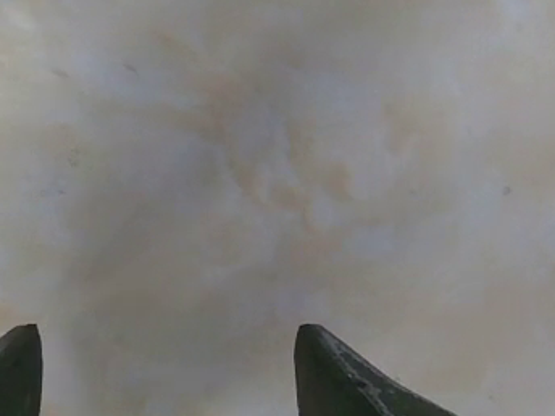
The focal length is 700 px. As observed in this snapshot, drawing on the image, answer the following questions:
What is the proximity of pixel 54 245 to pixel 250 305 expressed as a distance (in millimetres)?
48

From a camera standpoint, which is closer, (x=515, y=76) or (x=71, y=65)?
(x=71, y=65)

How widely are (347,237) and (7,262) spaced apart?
0.261ft

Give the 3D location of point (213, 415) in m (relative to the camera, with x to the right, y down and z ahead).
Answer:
(-0.016, 0.052, 0.172)

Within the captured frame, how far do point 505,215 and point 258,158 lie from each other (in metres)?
0.062

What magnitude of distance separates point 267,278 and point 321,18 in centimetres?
6.0

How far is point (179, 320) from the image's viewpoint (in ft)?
0.539

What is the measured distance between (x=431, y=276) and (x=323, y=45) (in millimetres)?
62

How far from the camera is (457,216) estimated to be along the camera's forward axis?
6.83 inches

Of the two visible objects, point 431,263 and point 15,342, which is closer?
point 15,342

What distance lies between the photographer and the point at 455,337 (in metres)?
0.181

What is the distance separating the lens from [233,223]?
162 millimetres

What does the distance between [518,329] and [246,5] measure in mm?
105

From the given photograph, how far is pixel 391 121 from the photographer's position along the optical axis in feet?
0.540

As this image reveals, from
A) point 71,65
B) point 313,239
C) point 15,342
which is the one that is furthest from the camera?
point 313,239

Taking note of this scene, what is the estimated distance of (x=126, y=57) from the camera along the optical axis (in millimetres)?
149

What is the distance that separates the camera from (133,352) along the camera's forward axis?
16.3cm

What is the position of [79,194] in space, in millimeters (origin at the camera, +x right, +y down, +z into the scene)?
(-44, -3, 153)

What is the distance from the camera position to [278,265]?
0.166 meters

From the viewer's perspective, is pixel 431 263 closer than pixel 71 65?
No

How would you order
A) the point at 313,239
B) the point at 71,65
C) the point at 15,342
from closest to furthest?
the point at 15,342 → the point at 71,65 → the point at 313,239

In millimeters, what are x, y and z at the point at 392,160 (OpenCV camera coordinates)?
(26, -11, 167)

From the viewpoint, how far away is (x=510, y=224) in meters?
0.177
